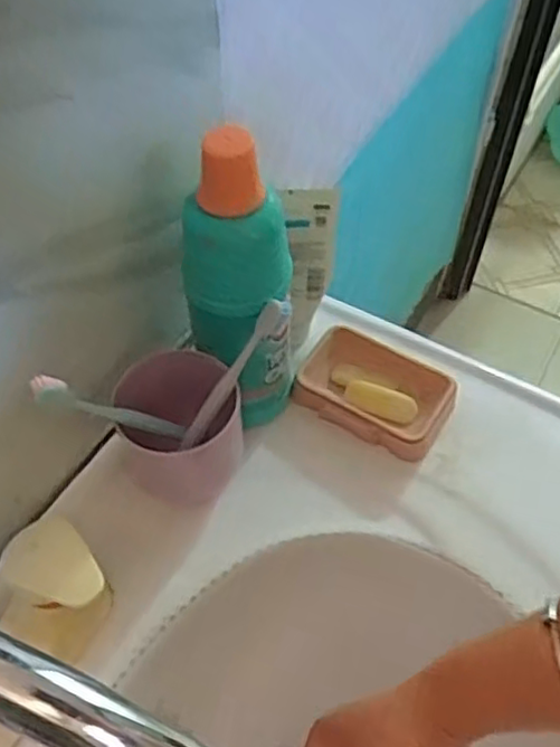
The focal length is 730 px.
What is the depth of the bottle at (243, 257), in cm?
49.5
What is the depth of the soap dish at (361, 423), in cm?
59.2
